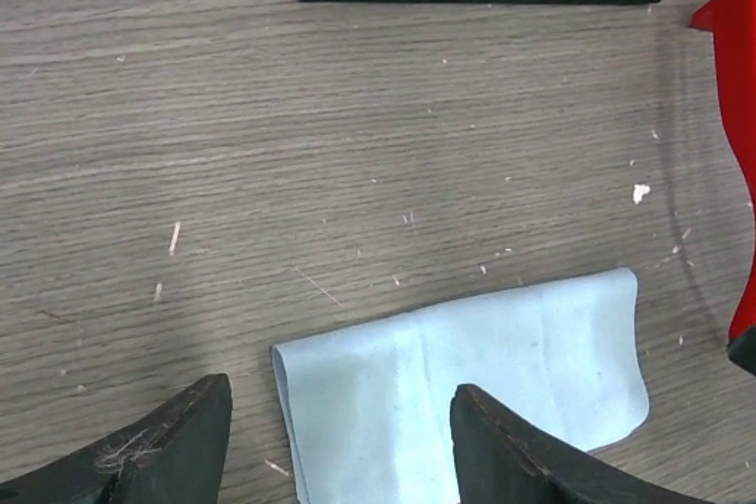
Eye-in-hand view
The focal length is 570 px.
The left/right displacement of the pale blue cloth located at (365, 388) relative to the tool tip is 0.3 in to the right.
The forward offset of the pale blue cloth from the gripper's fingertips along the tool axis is 0.9 in.
